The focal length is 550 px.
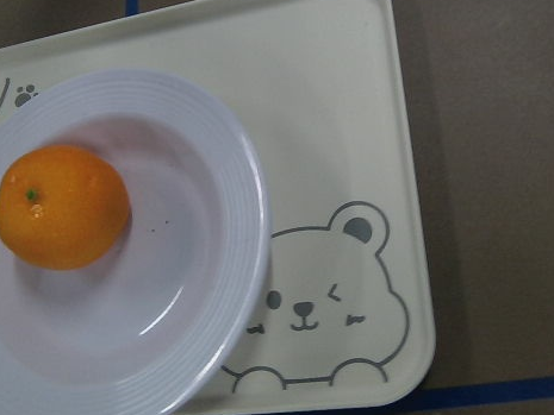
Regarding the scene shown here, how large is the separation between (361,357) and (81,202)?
0.584 ft

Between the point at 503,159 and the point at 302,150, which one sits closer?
the point at 503,159

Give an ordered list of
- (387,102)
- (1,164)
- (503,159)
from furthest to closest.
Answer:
(1,164) → (387,102) → (503,159)

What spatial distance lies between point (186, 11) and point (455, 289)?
253 millimetres

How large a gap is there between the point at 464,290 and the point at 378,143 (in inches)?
3.85

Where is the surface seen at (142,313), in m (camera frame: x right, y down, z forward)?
(-0.081, 0.064, 0.337)

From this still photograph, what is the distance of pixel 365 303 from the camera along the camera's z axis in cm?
30.5

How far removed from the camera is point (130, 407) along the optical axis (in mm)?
298

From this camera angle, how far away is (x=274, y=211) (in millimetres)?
334

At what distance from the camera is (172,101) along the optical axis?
0.336 m

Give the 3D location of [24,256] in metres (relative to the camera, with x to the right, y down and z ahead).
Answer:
(-0.144, 0.028, 0.320)

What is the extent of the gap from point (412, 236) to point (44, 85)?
0.286 metres

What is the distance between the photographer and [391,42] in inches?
13.07

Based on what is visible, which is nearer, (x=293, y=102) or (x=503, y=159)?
(x=503, y=159)

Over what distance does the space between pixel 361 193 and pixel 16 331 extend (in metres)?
0.225

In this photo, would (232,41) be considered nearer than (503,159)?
No

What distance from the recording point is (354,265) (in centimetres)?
31.2

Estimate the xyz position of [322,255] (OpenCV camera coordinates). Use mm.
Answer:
(26, 28, 319)

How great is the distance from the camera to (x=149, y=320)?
0.333m

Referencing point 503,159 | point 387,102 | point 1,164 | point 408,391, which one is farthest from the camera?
point 1,164

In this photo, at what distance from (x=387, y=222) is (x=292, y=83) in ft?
0.362

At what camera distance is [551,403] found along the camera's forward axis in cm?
27.0

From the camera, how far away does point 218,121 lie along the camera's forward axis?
32.4cm
